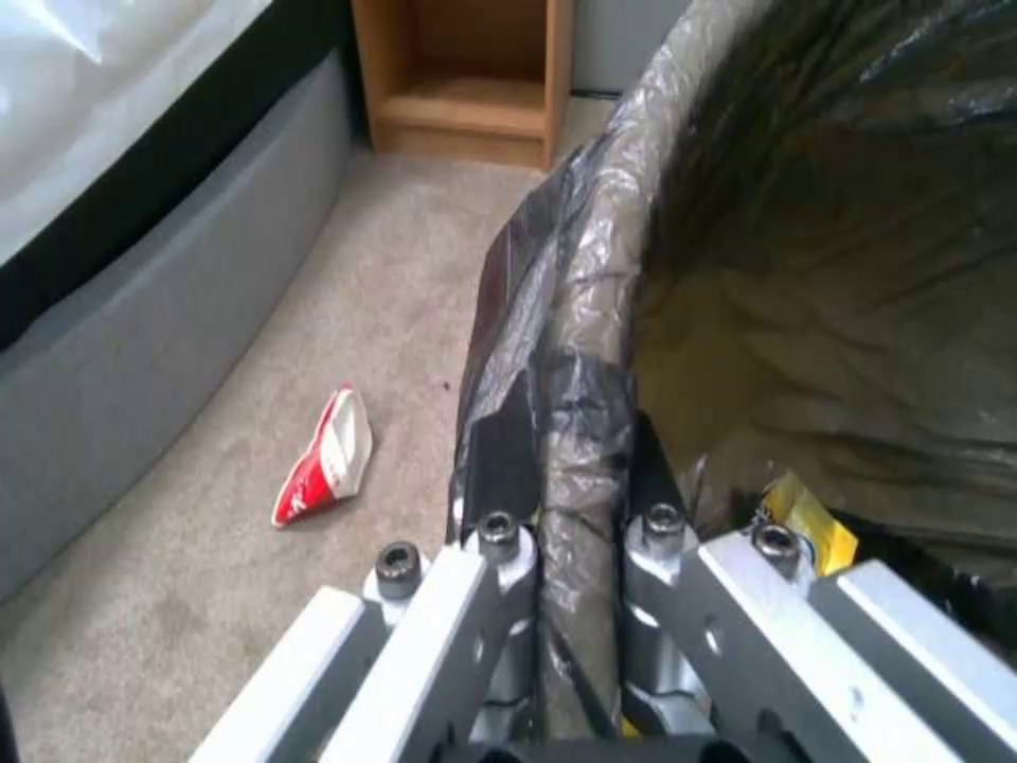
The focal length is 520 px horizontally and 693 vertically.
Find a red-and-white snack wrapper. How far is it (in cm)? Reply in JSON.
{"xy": [326, 458], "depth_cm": 60.3}
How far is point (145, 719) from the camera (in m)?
0.50
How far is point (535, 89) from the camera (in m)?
1.20
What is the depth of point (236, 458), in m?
0.67
